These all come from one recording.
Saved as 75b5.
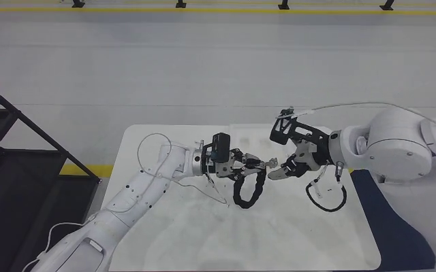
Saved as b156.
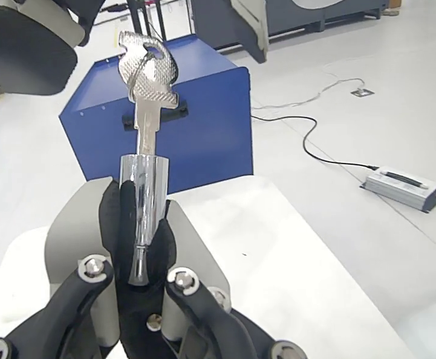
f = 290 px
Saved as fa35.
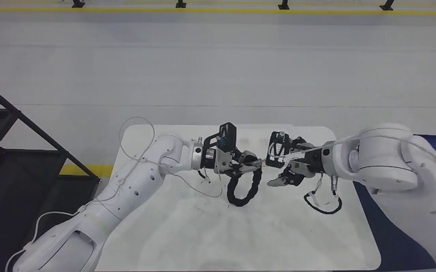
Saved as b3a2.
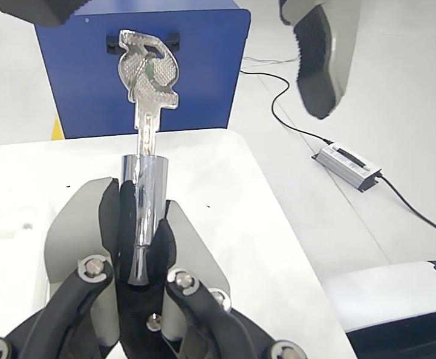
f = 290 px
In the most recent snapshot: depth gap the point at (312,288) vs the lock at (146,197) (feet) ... 1.0
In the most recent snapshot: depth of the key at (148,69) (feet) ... 0.4
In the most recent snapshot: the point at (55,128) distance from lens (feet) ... 5.0
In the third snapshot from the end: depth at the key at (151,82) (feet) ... 0.4
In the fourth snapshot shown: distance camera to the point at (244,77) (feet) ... 7.3
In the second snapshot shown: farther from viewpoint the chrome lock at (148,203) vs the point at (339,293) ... point at (339,293)
